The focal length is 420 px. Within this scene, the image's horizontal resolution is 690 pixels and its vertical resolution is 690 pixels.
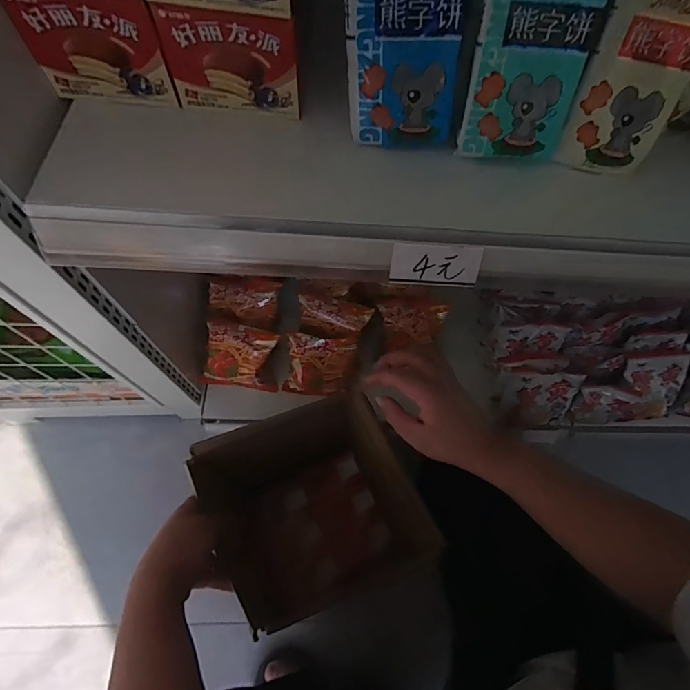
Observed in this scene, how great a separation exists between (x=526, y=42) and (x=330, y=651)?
0.825 m

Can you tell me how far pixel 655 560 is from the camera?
39.1 centimetres

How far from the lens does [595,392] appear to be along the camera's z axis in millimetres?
730

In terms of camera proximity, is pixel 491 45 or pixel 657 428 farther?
pixel 657 428

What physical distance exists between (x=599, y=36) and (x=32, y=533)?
1129mm

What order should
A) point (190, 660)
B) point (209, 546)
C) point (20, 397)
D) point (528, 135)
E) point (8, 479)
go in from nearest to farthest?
point (528, 135), point (190, 660), point (209, 546), point (20, 397), point (8, 479)

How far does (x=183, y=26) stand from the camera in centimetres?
32.5

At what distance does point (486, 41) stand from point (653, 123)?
0.161 m

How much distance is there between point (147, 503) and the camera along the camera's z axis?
2.829 feet

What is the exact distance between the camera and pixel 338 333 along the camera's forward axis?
2.537ft

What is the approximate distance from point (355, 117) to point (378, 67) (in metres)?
0.043

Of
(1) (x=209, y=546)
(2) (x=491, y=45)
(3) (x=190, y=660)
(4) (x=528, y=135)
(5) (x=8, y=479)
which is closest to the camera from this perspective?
(2) (x=491, y=45)

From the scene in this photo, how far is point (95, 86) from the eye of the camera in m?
0.380

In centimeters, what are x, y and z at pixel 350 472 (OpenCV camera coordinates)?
(1.4, 23.9, 78.5)

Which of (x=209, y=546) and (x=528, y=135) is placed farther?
(x=209, y=546)

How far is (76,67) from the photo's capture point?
1.194ft

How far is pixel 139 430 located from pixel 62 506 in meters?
0.182

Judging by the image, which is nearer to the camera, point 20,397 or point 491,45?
point 491,45

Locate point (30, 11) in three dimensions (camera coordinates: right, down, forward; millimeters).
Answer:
(-234, -250, 325)

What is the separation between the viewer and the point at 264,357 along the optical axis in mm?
750

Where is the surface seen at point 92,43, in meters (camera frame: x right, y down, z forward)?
(-0.201, -0.242, 0.345)

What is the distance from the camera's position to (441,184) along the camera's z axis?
0.462m

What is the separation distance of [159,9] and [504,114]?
27.4 centimetres
